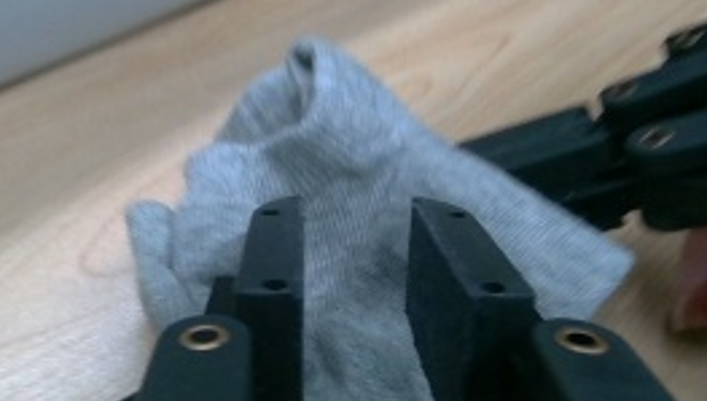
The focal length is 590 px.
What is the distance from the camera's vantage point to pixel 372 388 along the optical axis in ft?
0.30

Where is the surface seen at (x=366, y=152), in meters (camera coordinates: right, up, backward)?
(0.002, 0.009, -0.104)

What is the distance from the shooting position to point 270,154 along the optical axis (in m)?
0.11

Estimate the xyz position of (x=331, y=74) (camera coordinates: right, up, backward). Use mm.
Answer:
(-4, 23, -108)

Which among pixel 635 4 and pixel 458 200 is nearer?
pixel 458 200

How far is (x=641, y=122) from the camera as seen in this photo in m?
0.13

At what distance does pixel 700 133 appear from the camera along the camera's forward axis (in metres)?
0.11

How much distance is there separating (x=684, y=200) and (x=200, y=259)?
88 millimetres

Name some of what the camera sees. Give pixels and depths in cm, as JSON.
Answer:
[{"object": "sock", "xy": [337, 146], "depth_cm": 10.4}]

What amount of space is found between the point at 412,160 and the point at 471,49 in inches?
4.95

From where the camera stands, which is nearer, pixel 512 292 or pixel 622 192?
pixel 512 292

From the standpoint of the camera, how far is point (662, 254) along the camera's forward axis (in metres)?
0.17

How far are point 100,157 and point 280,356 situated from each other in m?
0.10

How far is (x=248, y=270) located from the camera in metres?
0.08

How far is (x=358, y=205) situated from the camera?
0.345 feet

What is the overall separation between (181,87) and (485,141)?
9.0 centimetres

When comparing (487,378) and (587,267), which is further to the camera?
(587,267)

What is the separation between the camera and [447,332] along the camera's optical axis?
0.261 ft
